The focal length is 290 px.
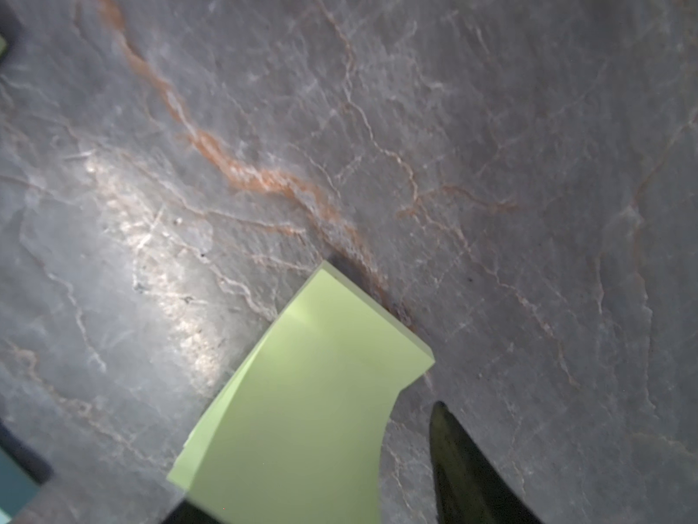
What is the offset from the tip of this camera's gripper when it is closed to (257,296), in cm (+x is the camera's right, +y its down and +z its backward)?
(-3.3, -3.7, -0.8)

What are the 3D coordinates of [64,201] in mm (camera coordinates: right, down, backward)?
(-88, -18, -90)

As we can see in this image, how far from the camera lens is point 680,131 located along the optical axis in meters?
0.110

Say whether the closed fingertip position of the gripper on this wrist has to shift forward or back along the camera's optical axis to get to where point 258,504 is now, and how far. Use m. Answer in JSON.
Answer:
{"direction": "back", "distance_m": 0.023}

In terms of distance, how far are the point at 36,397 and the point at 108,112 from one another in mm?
95

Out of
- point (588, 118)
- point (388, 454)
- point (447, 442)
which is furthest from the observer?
point (388, 454)

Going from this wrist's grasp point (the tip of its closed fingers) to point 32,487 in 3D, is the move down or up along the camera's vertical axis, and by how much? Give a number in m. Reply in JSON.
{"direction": "down", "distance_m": 0.028}

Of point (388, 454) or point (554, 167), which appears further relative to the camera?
point (388, 454)

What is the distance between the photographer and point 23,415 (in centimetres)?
10.4

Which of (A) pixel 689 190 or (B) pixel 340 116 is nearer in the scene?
(B) pixel 340 116

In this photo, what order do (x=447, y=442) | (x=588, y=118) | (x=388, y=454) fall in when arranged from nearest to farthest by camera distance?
(x=447, y=442) < (x=588, y=118) < (x=388, y=454)

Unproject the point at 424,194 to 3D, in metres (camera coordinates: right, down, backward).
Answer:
(0.027, -0.023, -0.103)

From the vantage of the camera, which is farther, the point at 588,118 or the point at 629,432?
the point at 629,432

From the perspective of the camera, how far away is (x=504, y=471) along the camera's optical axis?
0.461ft

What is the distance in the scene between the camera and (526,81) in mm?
98

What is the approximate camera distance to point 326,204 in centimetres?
10.0

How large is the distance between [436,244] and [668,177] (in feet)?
0.318

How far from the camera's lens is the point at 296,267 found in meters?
0.104

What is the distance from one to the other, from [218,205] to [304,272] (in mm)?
35

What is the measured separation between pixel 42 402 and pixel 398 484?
5.57 inches

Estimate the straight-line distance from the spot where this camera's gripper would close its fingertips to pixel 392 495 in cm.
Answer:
6.6

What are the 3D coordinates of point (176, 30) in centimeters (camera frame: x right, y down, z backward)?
(-5.0, -6.2, -8.3)

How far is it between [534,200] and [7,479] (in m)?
0.208

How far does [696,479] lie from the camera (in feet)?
0.525

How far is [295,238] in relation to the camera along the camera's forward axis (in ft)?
0.333

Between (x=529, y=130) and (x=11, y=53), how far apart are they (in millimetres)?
159

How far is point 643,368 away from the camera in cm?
13.6
